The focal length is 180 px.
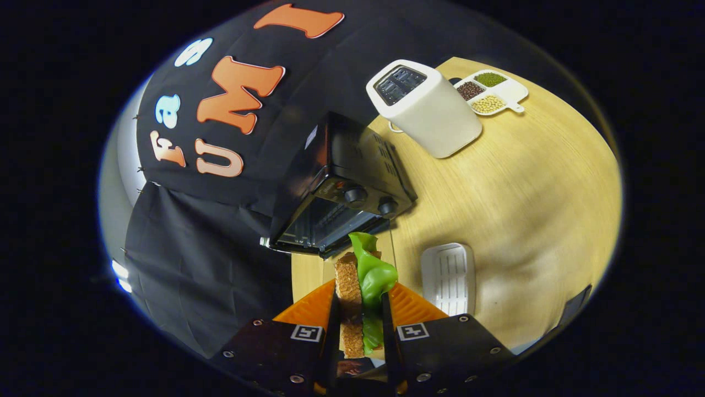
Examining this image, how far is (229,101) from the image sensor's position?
41.8cm

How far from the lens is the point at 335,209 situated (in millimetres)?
470

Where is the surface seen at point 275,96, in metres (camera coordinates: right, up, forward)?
(-0.287, 0.437, 0.467)

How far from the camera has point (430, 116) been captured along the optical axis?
0.224 meters

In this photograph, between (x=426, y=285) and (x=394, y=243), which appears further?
(x=394, y=243)

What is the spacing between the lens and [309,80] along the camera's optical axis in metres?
0.435

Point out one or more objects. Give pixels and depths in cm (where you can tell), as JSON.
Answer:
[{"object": "wooden table", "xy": [523, 181]}, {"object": "sandwich", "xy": [361, 286], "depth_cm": 11.4}, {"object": "toaster oven", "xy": [342, 193], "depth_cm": 26.3}]

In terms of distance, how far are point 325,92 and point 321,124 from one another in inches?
11.54

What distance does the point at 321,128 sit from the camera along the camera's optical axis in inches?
12.83

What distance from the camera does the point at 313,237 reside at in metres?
0.489

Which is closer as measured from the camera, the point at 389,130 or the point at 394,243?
the point at 394,243

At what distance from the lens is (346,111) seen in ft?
1.876

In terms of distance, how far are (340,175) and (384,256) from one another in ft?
0.736

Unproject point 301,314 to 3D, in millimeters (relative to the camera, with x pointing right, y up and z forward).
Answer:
(-34, -74, 85)

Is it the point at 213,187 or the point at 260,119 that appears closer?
the point at 260,119

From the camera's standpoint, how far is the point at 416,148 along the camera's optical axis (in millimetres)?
384

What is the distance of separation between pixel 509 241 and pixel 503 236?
15 mm

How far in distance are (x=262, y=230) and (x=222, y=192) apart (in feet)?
1.313
